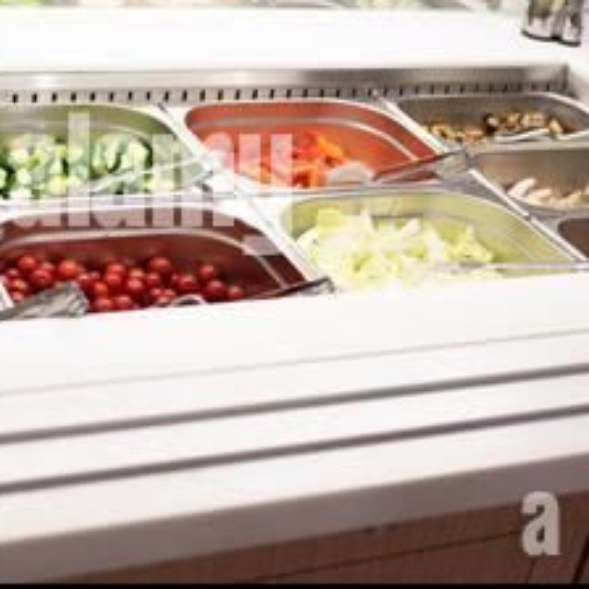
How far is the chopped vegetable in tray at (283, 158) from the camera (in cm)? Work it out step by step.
Endpoints: (233, 161), (348, 161)
Actual size ≈ 17.9 cm
Size in pixels = 348 - 233 = 115 px
Focal length ≈ 1180 px
Distance from the camera = focal length · actual size / size in pixels = 1180 · 17.9 / 115 = 183.7 cm
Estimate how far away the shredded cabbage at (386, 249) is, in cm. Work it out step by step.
Endpoints: (300, 251), (490, 251)
Actual size ≈ 26.0 cm
Size in pixels = 490 - 300 = 190 px
Distance from the camera = focal length · actual size / size in pixels = 1180 · 26.0 / 190 = 161.5 cm
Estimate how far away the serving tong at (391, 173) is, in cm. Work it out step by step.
Endpoints: (325, 181), (472, 157)
Actual size ≈ 22.3 cm
Size in pixels = √((472 - 325)² + (181 - 157)²) = 149 px
Distance from the camera = focal length · actual size / size in pixels = 1180 · 22.3 / 149 = 176.6 cm
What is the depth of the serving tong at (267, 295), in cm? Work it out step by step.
Endpoints: (162, 306), (332, 283)
Actual size ≈ 20.1 cm
Size in pixels = √((332 - 162)² + (306 - 283)²) = 172 px
Distance from the camera = focal length · actual size / size in pixels = 1180 · 20.1 / 172 = 137.9 cm
